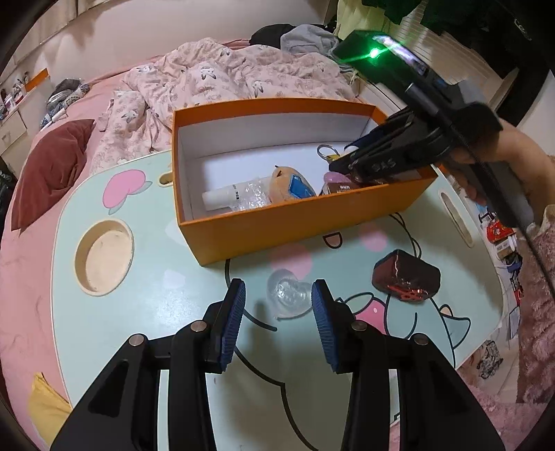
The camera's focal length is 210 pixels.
[request] What is the depth separation between the spot at (335, 316) and the spot at (120, 181), the farther of the two?
a. 6.0 cm
b. 11.0 cm
[reply] b
[request] Estimate the distance that separates the spot at (247, 363) and the spot at (100, 235).
a. 10.7 cm
b. 19.2 cm
[reply] b
[request] I want to know how far the spot at (247, 363) is from the camera.
a. 22.5 cm
b. 13.5 cm
[reply] b
[request] what is distance of the spot at (377, 81) to the camera
a. 10.1 cm
b. 2.2 cm
c. 4.7 cm
[reply] a
[request] What's the distance to the spot at (100, 235) from the camera position?
a. 35.7 cm
b. 160.6 cm
c. 16.8 cm
d. 75.7 cm
[reply] c
[request] Range to the spot at (244, 96)?
a. 51.3 cm
b. 110.2 cm
[reply] a
